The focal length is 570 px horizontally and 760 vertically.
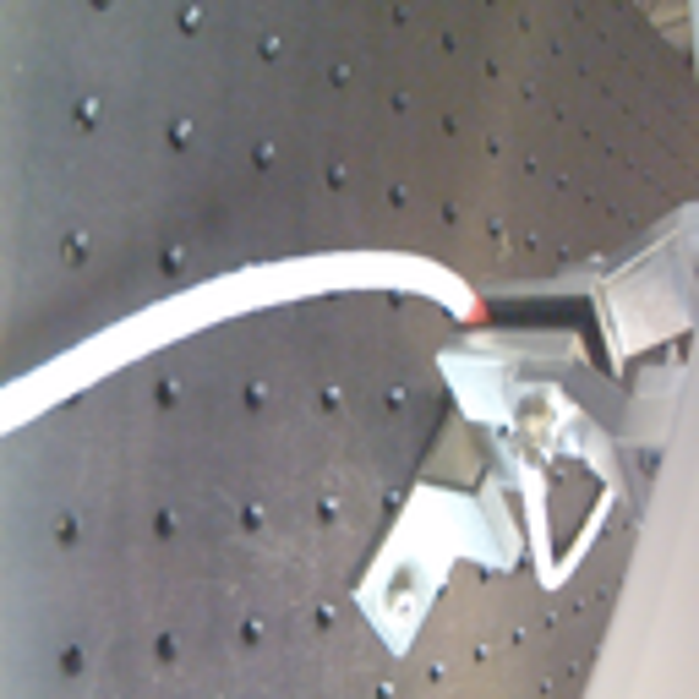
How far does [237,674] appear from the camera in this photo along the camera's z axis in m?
0.145

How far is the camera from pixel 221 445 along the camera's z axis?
0.473 feet

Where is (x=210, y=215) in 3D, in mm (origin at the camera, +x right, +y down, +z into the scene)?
(-35, -26, 143)

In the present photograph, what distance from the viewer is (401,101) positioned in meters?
0.184

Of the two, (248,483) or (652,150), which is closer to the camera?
(248,483)

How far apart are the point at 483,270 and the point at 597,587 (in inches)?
5.78

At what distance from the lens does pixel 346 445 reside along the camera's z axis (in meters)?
0.168

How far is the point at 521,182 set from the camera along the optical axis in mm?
222

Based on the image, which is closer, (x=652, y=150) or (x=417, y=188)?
(x=417, y=188)

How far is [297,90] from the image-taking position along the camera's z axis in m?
0.159

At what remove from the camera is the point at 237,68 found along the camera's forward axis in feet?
0.485

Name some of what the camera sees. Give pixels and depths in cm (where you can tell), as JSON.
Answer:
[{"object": "bracket", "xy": [439, 548], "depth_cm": 18.7}, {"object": "cable", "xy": [248, 308]}]

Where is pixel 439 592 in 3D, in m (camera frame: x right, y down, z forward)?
(0.033, 0.065, 0.193)

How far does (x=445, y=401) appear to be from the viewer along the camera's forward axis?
0.634 feet

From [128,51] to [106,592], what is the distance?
10.0cm

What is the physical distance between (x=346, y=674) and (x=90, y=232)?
12.1cm

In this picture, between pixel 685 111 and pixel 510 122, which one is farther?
pixel 685 111

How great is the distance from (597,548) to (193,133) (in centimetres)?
23.5
